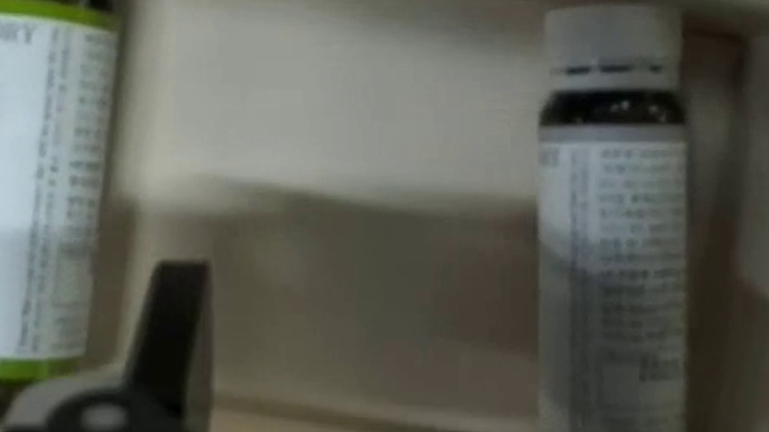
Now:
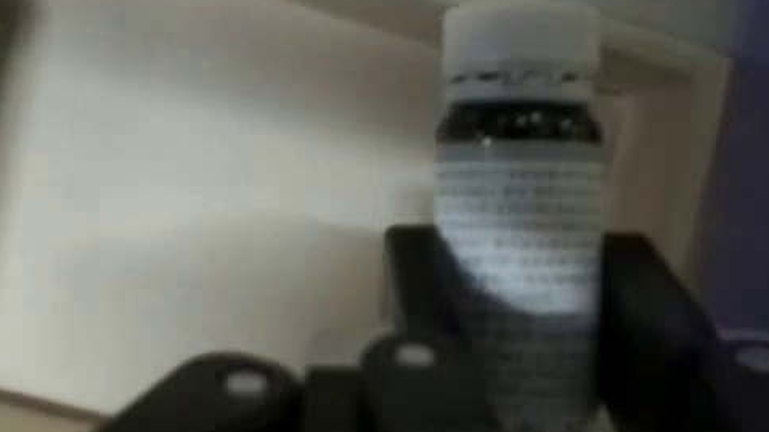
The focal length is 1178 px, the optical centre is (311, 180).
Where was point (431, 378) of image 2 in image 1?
on the gripper
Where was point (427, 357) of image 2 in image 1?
on the gripper
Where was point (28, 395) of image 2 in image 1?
hidden
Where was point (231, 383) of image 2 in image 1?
on the gripper
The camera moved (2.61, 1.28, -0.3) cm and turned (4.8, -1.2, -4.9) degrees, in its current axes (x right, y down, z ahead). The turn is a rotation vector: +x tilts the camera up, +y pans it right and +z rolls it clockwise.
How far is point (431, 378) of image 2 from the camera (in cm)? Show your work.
Same point in image 1: it moves with the camera, so can't triangulate
Depth by eye ≈ 12.4 cm
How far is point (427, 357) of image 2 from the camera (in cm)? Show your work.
Same point in image 1: it moves with the camera, so can't triangulate
Depth by eye ≈ 12.7 cm
